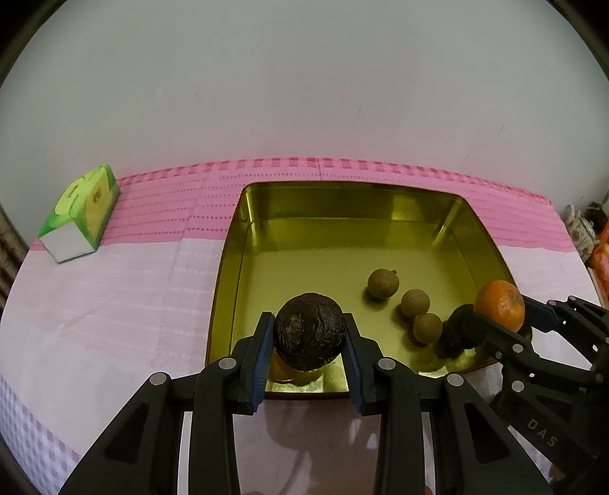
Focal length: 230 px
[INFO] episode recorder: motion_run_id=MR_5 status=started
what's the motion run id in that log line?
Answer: MR_5
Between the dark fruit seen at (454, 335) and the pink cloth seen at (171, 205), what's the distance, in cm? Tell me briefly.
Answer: Around 33.6 cm.
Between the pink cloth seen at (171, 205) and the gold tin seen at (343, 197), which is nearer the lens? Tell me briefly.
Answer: It looks like the gold tin is nearer.
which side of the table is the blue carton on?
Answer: left side, but it's green, not blue
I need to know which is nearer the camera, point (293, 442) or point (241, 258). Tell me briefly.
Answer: Pretty sure it's point (293, 442).
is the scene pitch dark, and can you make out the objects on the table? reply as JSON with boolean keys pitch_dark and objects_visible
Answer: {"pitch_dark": false, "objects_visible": true}
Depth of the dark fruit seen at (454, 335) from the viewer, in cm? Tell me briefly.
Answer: It's 14.9 cm away.
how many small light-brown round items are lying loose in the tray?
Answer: three
